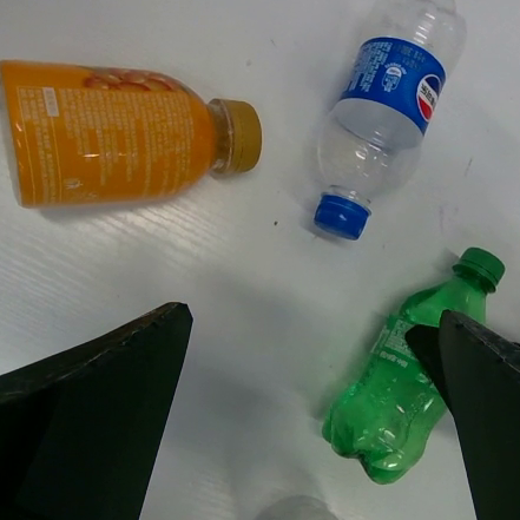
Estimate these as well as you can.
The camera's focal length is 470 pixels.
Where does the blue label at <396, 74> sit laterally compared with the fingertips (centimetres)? 4.2 to the right
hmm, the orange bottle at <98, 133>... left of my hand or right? left
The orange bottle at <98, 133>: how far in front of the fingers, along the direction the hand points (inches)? 3.3
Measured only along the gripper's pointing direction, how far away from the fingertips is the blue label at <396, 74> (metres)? 0.165
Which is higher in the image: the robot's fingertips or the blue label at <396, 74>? the blue label at <396, 74>
